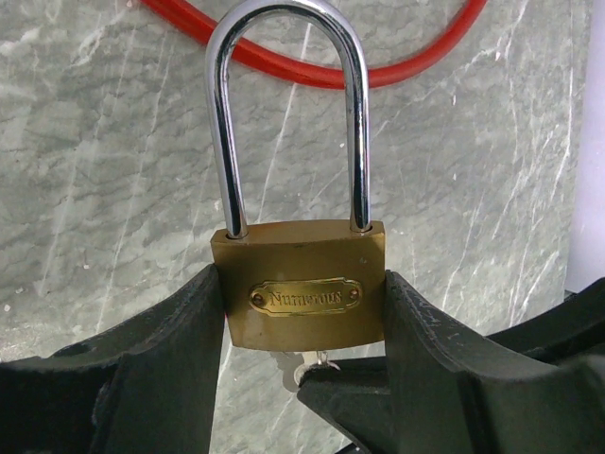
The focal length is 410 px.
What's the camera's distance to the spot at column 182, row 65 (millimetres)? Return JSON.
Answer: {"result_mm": 218}
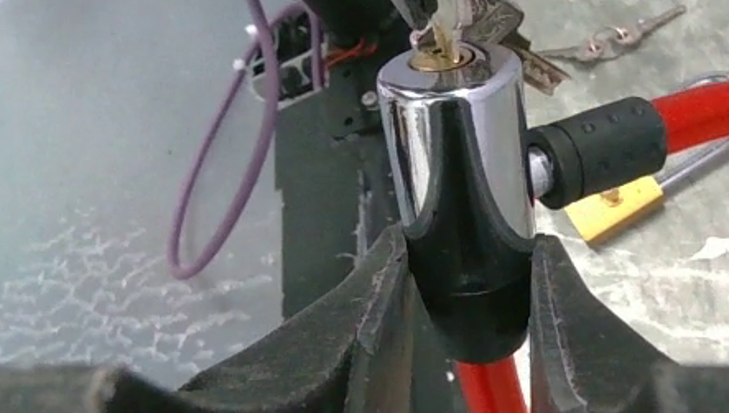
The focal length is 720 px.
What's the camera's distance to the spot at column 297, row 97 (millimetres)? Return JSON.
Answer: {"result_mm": 503}
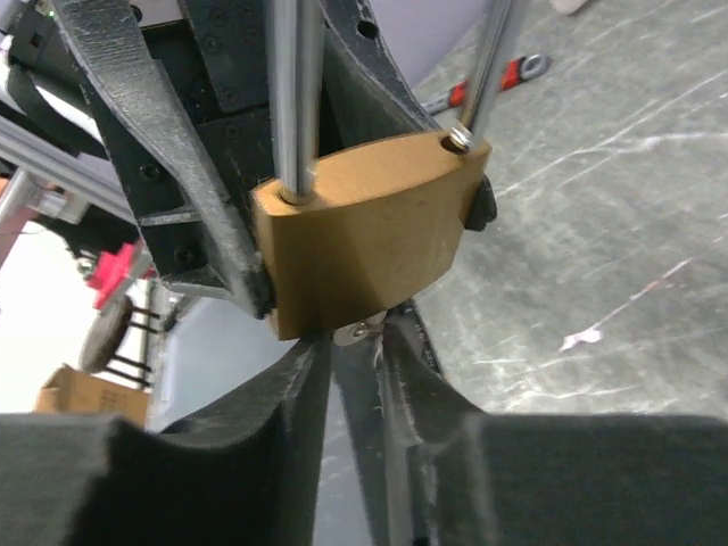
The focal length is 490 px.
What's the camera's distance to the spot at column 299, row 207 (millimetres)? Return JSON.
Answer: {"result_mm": 98}
